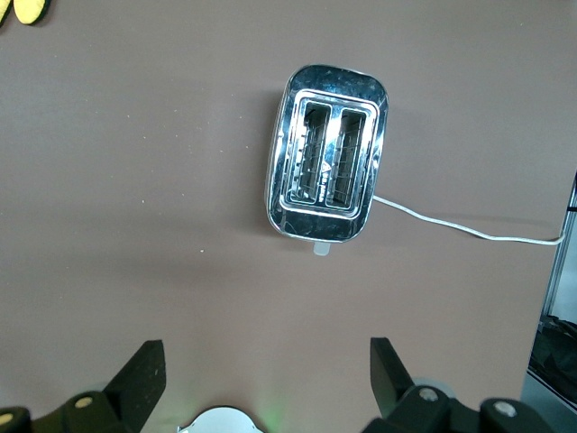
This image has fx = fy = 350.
range to point <68, 111>: 613 mm.
Euclidean point <105, 253>–point <143, 126>: 250 mm.
depth reading for point <227, 65>: 627 mm.
distant one of point <453, 379>, point <157, 198>: Point <453, 379>.
point <227, 65>–point <157, 198> distance: 275 mm.
point <155, 65> depth: 616 mm.
point <105, 253> distance to camera: 656 mm.
distance between point <68, 111> and point <453, 379>: 949 mm.
